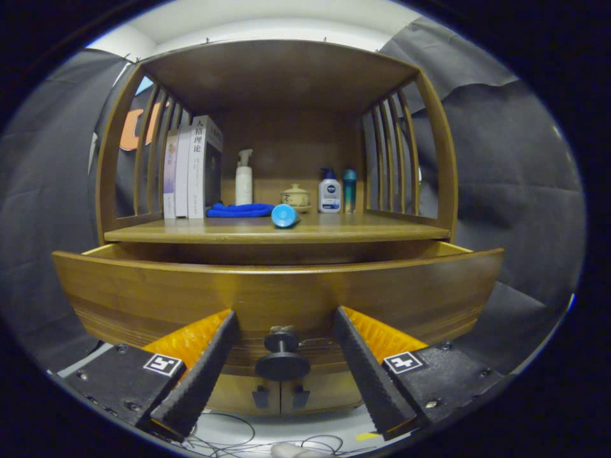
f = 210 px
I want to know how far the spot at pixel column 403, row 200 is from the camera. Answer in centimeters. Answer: The distance between the lens and the spot at pixel column 403, row 200 is 40.2 centimeters.
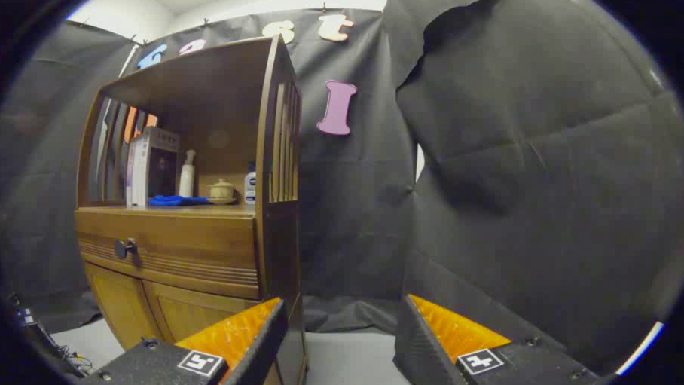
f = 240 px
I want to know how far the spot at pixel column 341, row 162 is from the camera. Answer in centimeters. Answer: The distance between the lens and the spot at pixel column 341, row 162 is 102.7 centimeters.
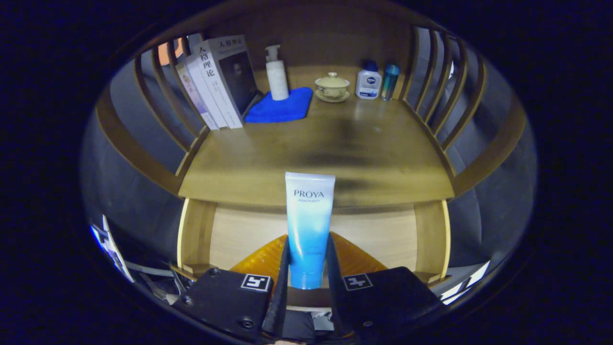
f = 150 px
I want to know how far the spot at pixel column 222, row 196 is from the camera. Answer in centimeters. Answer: The distance between the lens and the spot at pixel column 222, row 196 is 22.0 centimeters.
